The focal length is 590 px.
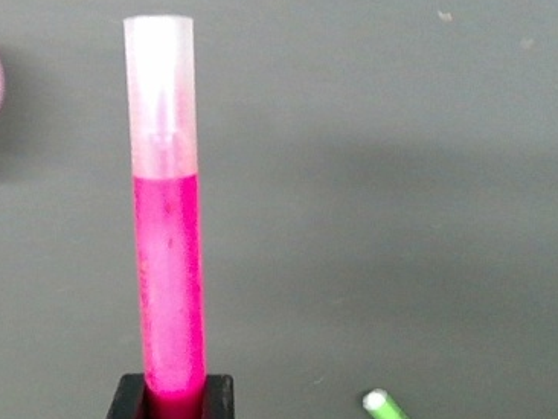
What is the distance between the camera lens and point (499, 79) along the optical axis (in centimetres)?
39.1

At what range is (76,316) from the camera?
16.69 inches

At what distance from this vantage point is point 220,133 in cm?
38.9

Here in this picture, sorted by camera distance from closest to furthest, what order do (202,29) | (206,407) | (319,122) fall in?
(206,407) → (202,29) → (319,122)

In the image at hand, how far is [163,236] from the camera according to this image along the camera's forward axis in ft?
0.446

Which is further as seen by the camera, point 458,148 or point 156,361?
point 458,148

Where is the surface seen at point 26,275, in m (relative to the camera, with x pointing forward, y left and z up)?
(0.411, 0.183, -0.048)

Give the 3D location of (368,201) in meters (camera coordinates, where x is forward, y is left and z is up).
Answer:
(0.411, -0.059, 0.005)

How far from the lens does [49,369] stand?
1.434ft

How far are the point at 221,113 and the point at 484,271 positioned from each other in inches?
8.50

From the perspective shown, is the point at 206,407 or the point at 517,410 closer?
the point at 206,407

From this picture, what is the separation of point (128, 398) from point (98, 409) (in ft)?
1.126

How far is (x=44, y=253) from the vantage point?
40.7cm

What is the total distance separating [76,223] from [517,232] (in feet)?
1.002

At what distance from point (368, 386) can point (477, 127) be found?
206 millimetres

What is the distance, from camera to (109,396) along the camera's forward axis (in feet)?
1.470

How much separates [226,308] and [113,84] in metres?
0.177

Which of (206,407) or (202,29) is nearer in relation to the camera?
(206,407)

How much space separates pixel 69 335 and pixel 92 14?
0.760 feet

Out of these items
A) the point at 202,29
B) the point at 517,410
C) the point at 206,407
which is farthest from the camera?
the point at 517,410

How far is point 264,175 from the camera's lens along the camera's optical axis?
0.400 meters

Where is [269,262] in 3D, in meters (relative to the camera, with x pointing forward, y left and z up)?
(0.420, 0.008, -0.038)

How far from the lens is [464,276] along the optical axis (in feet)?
1.423
